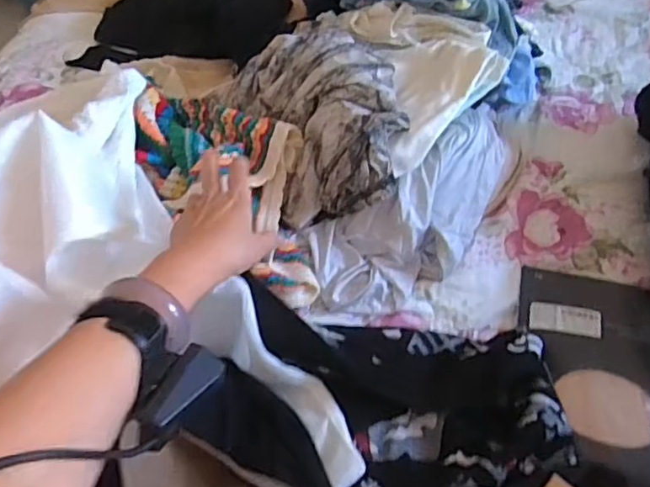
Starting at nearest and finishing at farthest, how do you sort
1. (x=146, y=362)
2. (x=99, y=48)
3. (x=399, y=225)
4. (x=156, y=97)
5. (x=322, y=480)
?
(x=146, y=362) → (x=322, y=480) → (x=399, y=225) → (x=156, y=97) → (x=99, y=48)

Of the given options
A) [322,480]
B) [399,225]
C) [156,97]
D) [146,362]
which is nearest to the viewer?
[146,362]

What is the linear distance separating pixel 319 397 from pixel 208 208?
0.696ft

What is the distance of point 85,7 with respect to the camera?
99.8 centimetres

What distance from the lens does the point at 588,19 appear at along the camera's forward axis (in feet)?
3.322

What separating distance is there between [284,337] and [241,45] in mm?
457

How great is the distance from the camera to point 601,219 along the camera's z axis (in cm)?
73.1

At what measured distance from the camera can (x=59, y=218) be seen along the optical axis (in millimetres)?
537

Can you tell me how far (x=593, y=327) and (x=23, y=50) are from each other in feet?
2.899

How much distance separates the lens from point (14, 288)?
1.610 ft

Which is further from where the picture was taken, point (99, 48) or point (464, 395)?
point (99, 48)

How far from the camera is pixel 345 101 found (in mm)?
651

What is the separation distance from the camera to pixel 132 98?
727mm

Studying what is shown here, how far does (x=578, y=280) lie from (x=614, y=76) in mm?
462

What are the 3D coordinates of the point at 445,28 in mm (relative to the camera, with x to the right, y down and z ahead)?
(157, -280, 749)

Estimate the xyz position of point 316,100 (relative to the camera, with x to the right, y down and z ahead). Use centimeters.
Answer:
(-1.0, -16.6, 67.6)

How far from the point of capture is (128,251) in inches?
23.24

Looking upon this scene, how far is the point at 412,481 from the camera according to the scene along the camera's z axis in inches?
21.16

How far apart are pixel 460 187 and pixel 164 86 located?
43.1 centimetres

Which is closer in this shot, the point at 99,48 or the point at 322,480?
the point at 322,480

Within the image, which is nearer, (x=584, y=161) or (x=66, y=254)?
(x=66, y=254)

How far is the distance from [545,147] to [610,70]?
0.244m

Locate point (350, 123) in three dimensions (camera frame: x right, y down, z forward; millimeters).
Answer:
(28, -130, 631)
